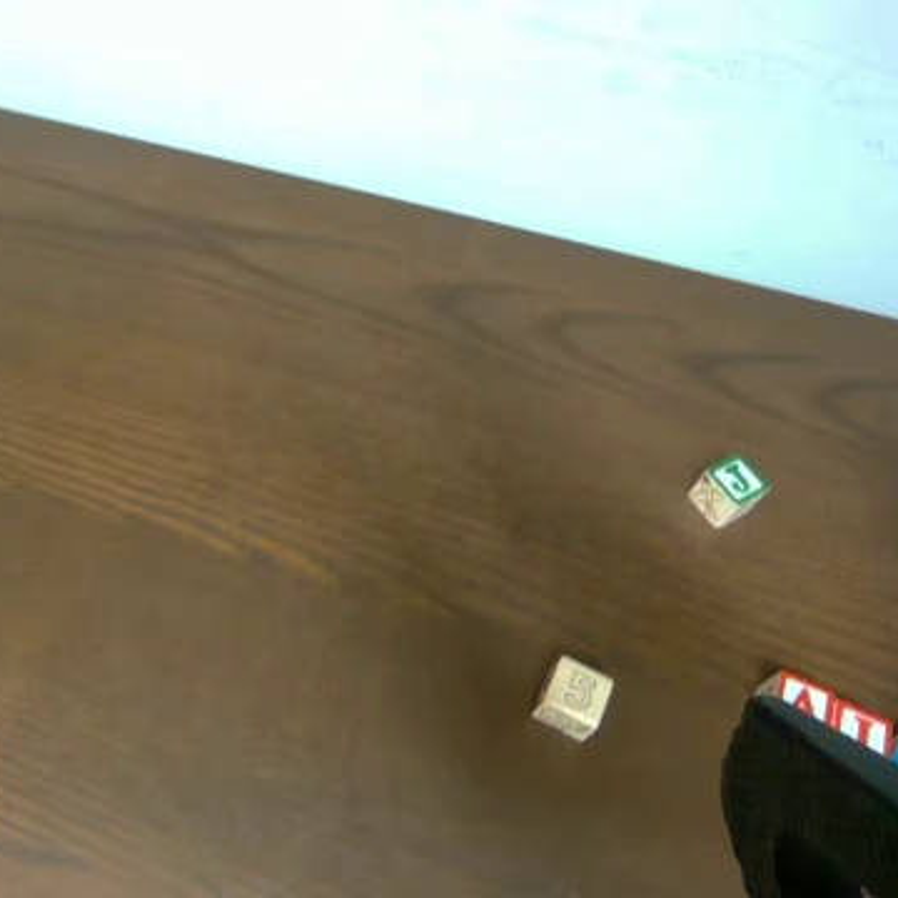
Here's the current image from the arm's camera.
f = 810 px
left or right of the gripper, the block at 577,687?
[A] right [B] left
A
What's the approach-axis offset to the block at 577,687 from the fingertips?
[A] 147mm [B] 258mm
B
